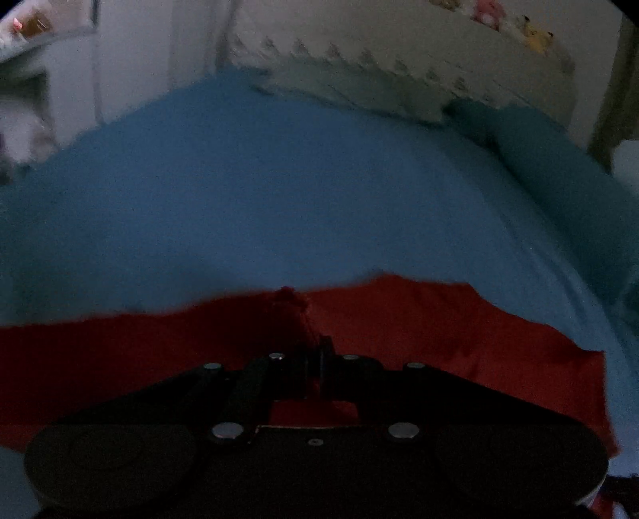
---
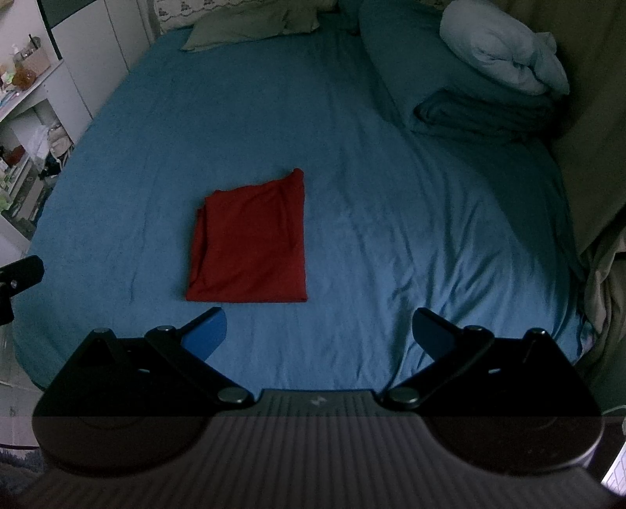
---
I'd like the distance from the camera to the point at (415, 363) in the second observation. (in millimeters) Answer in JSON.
{"estimate_mm": 499}
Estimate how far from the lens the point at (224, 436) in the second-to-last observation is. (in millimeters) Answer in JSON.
{"estimate_mm": 58}
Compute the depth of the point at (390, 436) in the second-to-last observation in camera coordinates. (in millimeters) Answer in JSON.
{"estimate_mm": 58}
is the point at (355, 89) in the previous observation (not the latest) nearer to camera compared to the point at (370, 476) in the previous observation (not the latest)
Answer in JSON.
{"estimate": false}
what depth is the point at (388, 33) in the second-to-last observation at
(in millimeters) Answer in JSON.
{"estimate_mm": 902}
